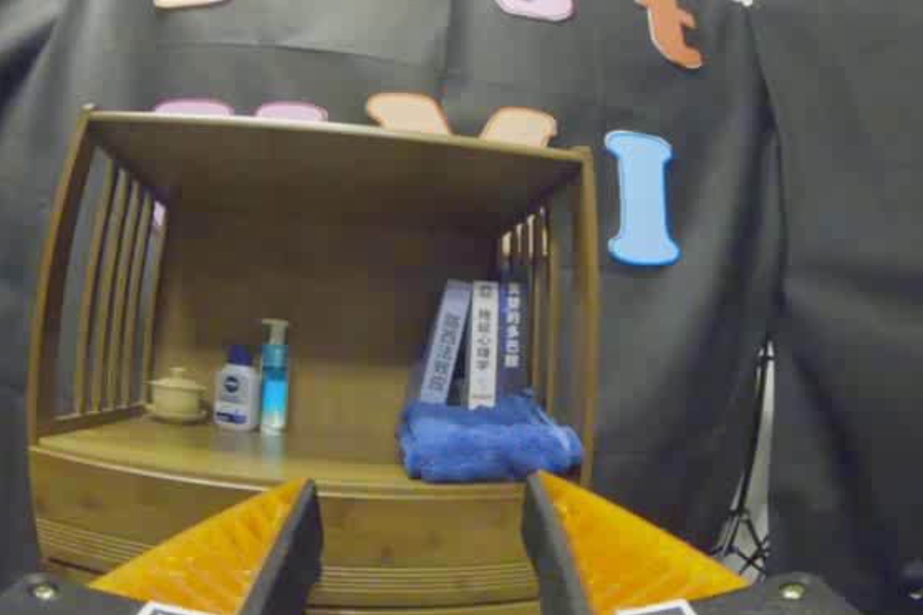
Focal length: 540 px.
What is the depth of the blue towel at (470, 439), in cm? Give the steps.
Real size ≈ 16.7 cm
Endpoints: (402, 445), (574, 432)
Size in the image = √((574 - 402)² + (445 - 432)²) = 172 px
Distance = focal length · real size / size in the image = 540 · 16.7 / 172 = 52.4 cm
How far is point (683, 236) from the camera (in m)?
1.022
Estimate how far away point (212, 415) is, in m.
0.756
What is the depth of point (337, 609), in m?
0.406
